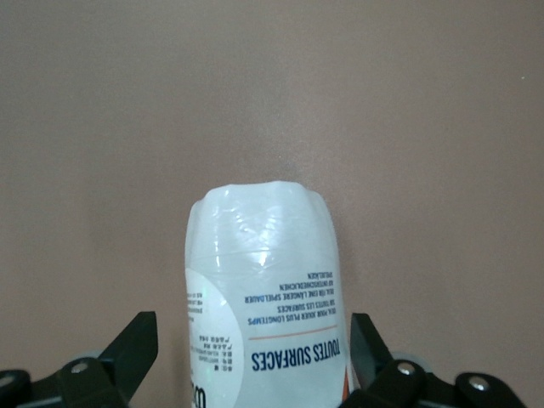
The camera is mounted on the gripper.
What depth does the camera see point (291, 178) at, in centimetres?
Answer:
Approximately 21.5 cm.
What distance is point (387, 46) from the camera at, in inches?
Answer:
Approximately 9.2 in.
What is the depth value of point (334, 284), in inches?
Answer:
Approximately 5.7 in.
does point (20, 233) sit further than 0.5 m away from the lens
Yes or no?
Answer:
No.
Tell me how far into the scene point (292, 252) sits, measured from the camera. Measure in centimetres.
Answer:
Approximately 13.4 cm.
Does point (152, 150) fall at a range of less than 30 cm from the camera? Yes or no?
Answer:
Yes.
